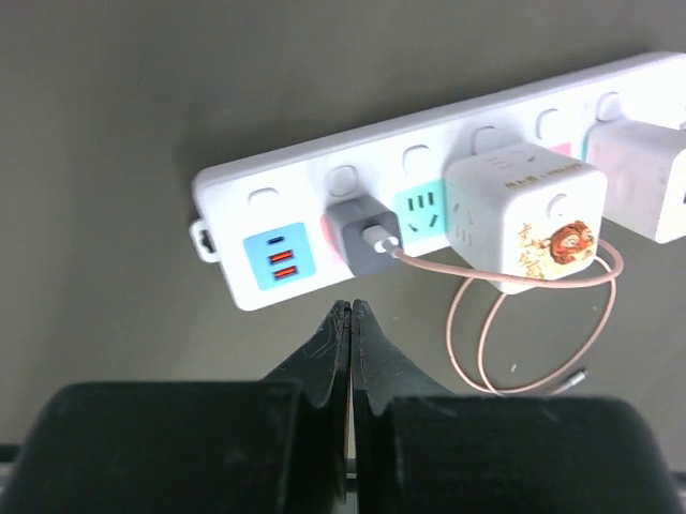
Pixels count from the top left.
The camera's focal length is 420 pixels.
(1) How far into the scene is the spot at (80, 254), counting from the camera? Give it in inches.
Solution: 8.8 inches
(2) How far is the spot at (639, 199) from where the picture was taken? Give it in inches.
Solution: 9.0 inches
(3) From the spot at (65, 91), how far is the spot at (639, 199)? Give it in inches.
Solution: 11.7 inches
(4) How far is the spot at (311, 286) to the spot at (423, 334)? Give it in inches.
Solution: 4.9 inches
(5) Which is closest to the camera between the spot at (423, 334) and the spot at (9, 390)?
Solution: the spot at (9, 390)
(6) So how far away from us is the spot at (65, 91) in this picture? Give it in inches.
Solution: 7.5 inches
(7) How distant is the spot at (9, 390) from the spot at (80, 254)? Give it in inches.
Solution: 4.0 inches
